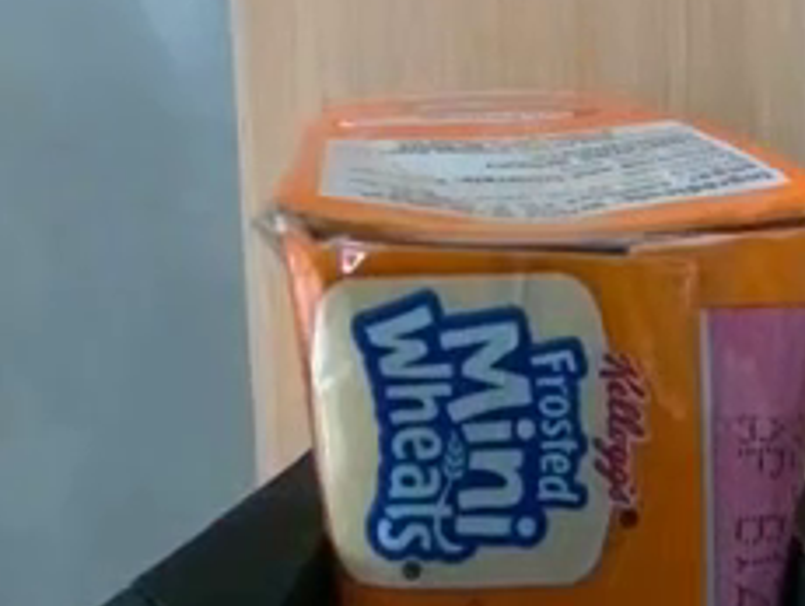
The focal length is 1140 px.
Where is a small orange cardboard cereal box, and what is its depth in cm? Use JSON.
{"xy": [568, 264], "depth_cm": 7.4}
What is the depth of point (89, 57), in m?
1.405
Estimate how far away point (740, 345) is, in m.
0.077
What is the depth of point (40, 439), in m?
1.512
